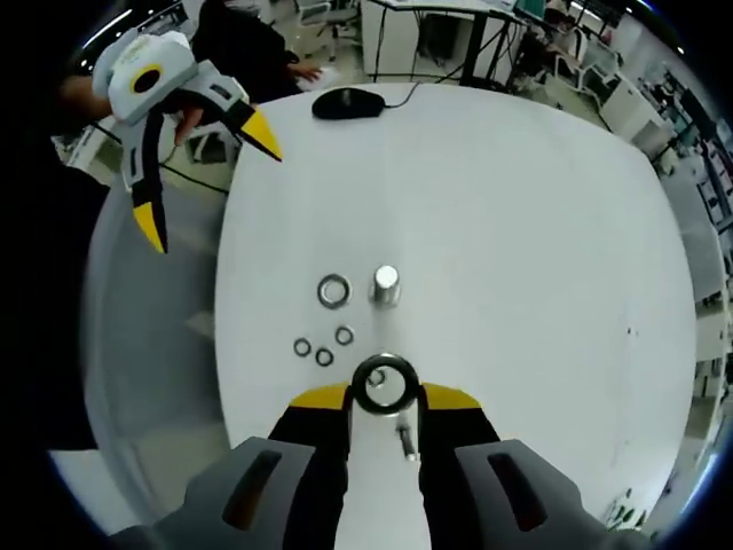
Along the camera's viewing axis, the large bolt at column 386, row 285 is 18 centimeters out.
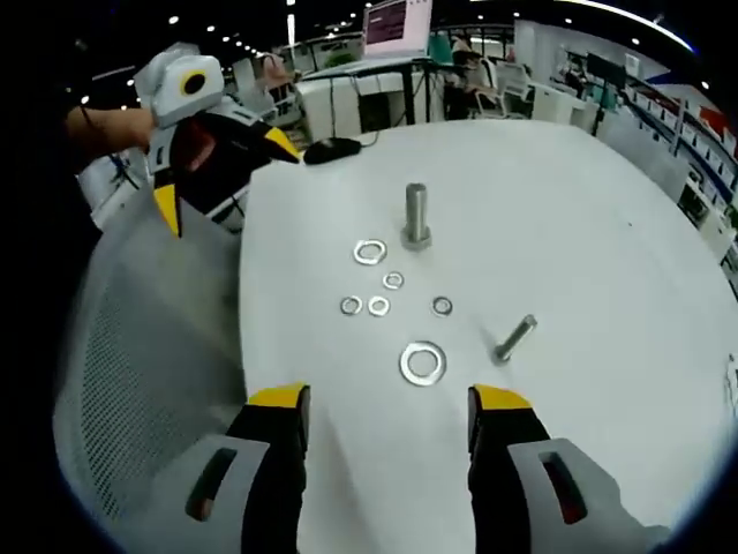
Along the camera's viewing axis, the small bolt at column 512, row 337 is 14 centimeters out.
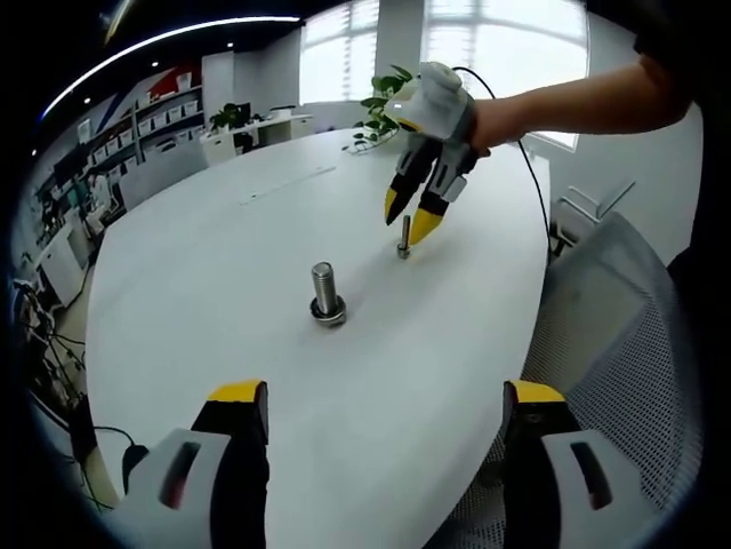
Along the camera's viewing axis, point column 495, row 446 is 15 centimeters out.
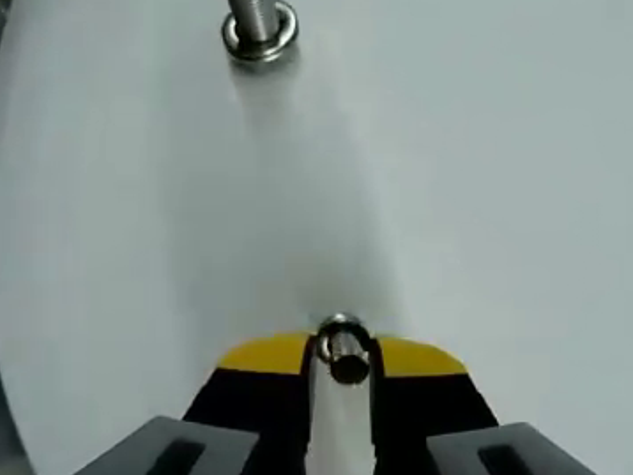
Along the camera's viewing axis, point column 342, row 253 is 15 centimeters out.
